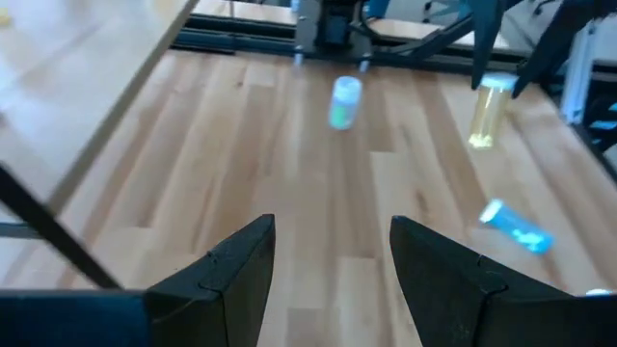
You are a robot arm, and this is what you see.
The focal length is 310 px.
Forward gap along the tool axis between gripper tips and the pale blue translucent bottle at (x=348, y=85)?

28 centimeters

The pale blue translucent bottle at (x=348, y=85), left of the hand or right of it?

right

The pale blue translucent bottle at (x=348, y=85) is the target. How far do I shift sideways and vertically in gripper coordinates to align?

right by 3 centimeters, then up by 3 centimeters

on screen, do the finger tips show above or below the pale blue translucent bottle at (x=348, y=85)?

below

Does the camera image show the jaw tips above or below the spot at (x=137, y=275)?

above

